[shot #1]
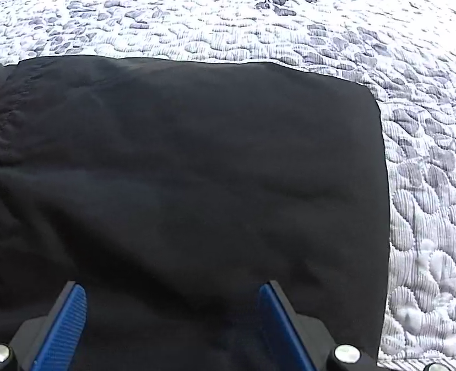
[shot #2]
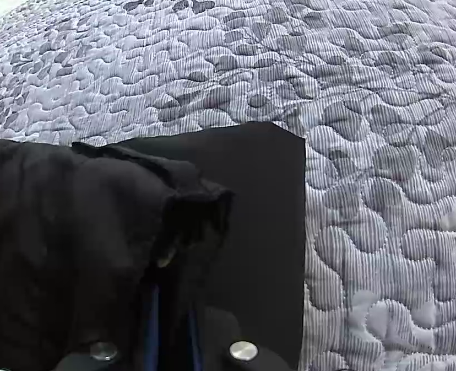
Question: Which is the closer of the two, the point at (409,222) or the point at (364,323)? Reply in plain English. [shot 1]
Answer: Looks like the point at (364,323).

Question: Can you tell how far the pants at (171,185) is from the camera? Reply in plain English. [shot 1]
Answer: Its depth is about 175 millimeters.

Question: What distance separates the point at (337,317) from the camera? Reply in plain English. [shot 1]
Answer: It's about 139 millimeters away.

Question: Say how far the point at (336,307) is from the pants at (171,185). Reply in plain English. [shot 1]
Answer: 102 millimeters or so.

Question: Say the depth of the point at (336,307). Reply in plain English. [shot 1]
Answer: The point at (336,307) sits about 142 millimeters away.

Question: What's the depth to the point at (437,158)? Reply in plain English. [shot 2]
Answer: Looks like 170 millimeters.

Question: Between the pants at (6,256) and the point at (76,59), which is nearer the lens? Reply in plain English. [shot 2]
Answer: The pants at (6,256) is nearer the lens.

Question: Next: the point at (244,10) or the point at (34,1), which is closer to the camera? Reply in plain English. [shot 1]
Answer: Going with the point at (244,10).

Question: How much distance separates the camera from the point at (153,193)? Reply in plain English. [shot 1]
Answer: About 173 millimeters.

